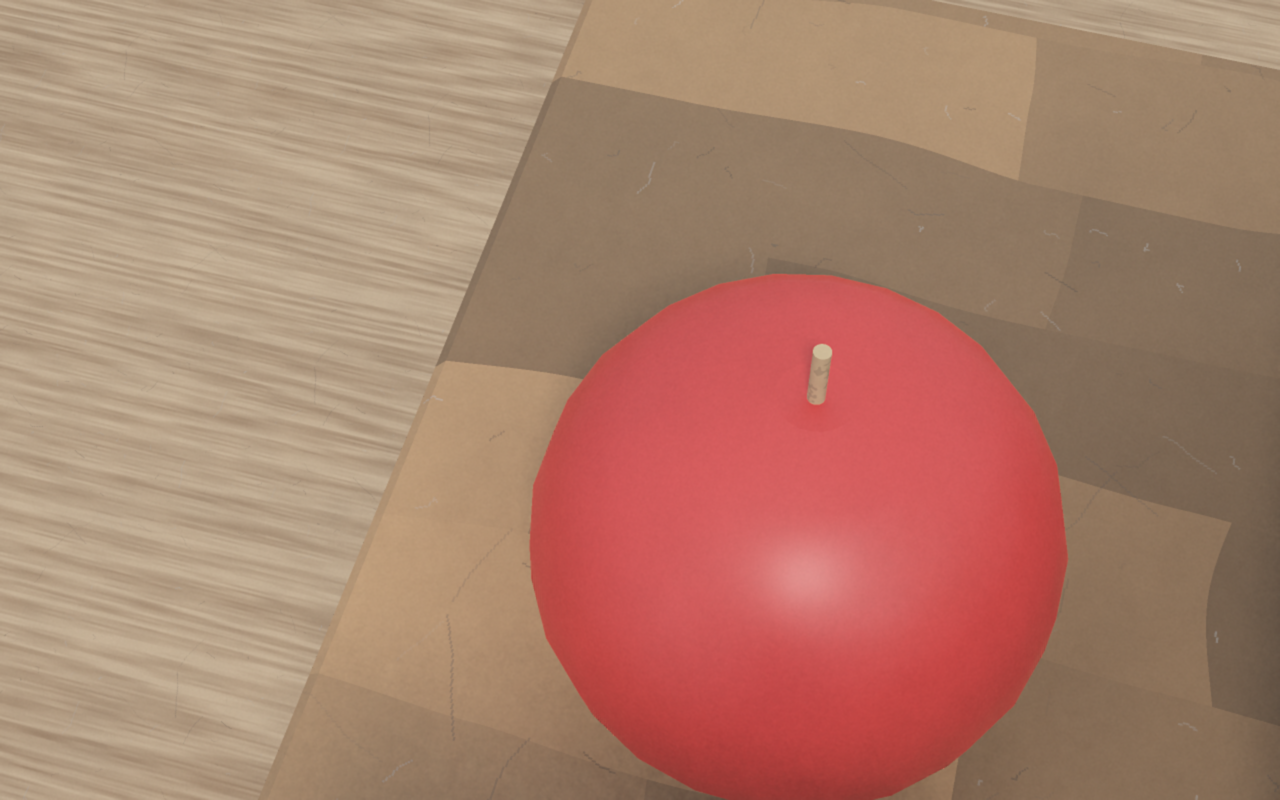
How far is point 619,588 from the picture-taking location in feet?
0.930

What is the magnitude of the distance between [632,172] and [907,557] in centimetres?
14.6

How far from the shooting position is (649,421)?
0.940ft

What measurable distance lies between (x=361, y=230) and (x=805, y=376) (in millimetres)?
1039

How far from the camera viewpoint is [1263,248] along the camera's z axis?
393 millimetres

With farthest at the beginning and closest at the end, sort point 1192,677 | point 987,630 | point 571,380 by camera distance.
point 571,380
point 1192,677
point 987,630

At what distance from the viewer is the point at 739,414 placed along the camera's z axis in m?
0.282

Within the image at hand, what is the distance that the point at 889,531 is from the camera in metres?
0.276

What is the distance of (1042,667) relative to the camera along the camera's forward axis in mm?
342

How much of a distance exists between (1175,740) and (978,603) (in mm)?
72

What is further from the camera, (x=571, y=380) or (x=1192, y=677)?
(x=571, y=380)

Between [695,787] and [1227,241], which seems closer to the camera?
[695,787]

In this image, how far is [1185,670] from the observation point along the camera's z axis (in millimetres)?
342

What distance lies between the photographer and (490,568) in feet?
1.151

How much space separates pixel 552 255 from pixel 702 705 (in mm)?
130

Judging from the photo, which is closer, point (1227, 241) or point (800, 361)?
point (800, 361)

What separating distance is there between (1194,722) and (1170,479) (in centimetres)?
4.6

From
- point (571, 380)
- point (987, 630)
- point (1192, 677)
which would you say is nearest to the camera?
point (987, 630)

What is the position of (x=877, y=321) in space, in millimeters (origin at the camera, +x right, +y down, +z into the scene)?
(33, -11, 294)

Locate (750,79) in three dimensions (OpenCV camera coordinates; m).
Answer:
(0.022, -0.063, 0.417)

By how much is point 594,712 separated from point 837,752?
4.0 centimetres

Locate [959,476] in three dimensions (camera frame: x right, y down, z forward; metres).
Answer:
(0.043, 0.010, 0.282)

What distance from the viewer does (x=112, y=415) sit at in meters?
1.218
